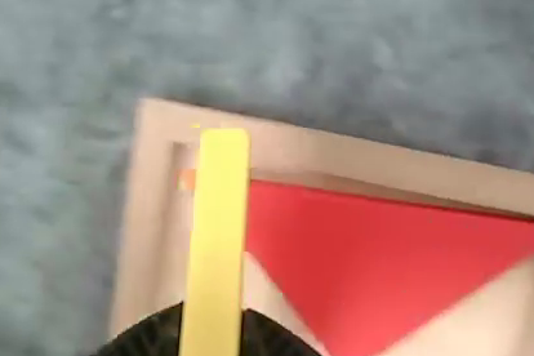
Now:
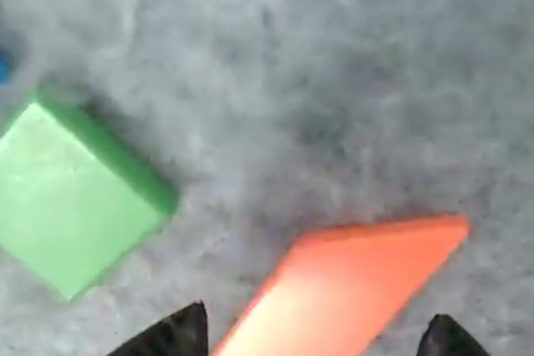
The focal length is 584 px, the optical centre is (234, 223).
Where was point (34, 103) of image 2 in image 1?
out of view
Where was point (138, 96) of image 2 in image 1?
out of view
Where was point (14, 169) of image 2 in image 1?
out of view
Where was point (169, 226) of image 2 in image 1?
out of view
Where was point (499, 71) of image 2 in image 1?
out of view
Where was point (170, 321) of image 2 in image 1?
on the gripper
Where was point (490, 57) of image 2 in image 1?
out of view
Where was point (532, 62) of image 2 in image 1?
out of view
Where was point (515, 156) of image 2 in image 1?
out of view
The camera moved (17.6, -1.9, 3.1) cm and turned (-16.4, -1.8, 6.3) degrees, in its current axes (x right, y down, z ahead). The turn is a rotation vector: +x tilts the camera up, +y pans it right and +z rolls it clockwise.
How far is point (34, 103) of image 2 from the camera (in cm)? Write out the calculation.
In image 1: out of view, so can't triangulate
Depth ≈ 10.7 cm
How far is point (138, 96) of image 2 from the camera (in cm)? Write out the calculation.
In image 1: out of view, so can't triangulate
Depth ≈ 11.1 cm
